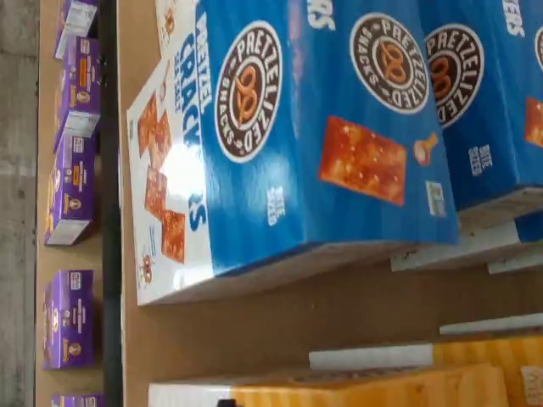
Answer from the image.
Who's farther from the camera here, the surface at (x=466, y=334) or the surface at (x=498, y=370)?
[A] the surface at (x=498, y=370) [B] the surface at (x=466, y=334)
[B] the surface at (x=466, y=334)
I'd like the distance from the camera to the surface at (x=404, y=169).
[A] 14.9in [B] 30.4in [C] 7.3in [D] 61.8in
[C] 7.3in
how far away is the surface at (x=466, y=334) from the surface at (x=125, y=351)
[A] 9.0in [B] 5.9in
[A] 9.0in
What distance is the surface at (x=260, y=255) from the camera at?
[A] 4.7in [B] 2.9in [C] 7.5in
[C] 7.5in
Looking at this photo, what's the depth of the surface at (x=497, y=262)?
[A] 19.5in [B] 8.0in [C] 12.5in
[A] 19.5in
The surface at (x=497, y=262) is how far from the surface at (x=498, y=370)?
[A] 28.5in [B] 19.6in [C] 13.5in
[C] 13.5in
Tell me how far into the scene the surface at (x=125, y=351) sits, measured from the camera.
[A] 24.3in [B] 13.0in [C] 7.0in
[B] 13.0in
